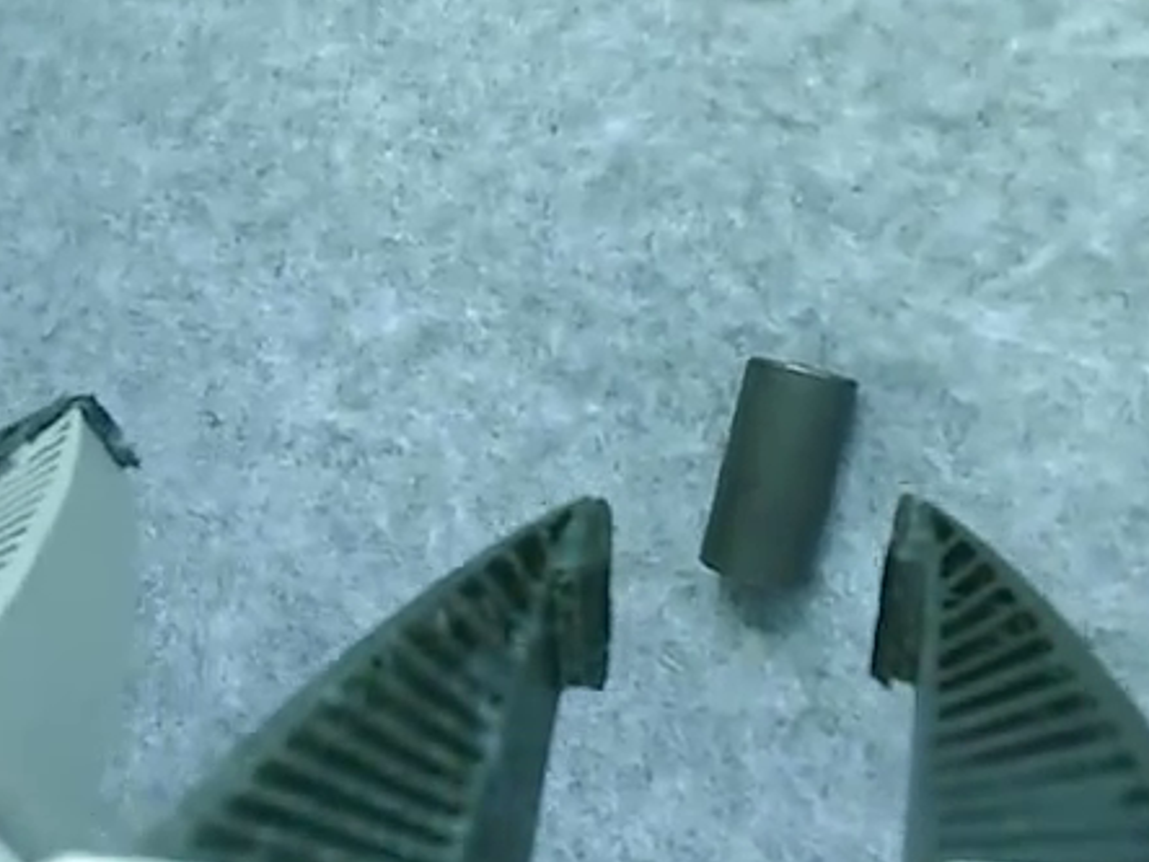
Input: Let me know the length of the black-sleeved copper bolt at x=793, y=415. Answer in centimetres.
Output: approximately 3.5 centimetres
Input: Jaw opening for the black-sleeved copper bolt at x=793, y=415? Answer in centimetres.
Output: approximately 1.8 centimetres
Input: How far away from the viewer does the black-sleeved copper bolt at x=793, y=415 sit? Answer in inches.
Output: approximately 7.0 inches
